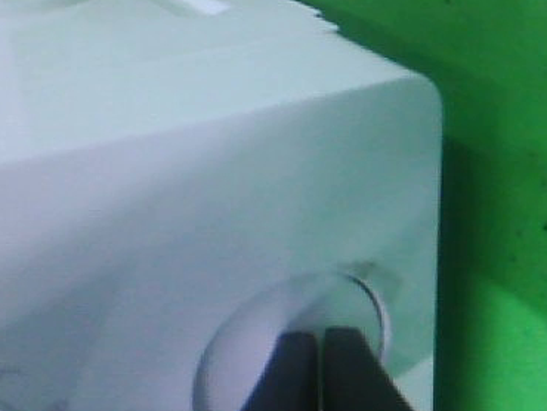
Tell me the distance between the camera and the round button at (x=250, y=345).
112 mm.
Check which of the surface at (x=461, y=392) and the surface at (x=89, y=124) is farther from the camera.
The surface at (x=461, y=392).
How far is the round button at (x=250, y=345) to the surface at (x=423, y=53)?
62 mm.
From the camera's viewpoint, is the surface at (x=484, y=101) closer in than the surface at (x=457, y=312)?
Yes.
Along the viewing direction, how far away is the surface at (x=487, y=187)?
126 mm.
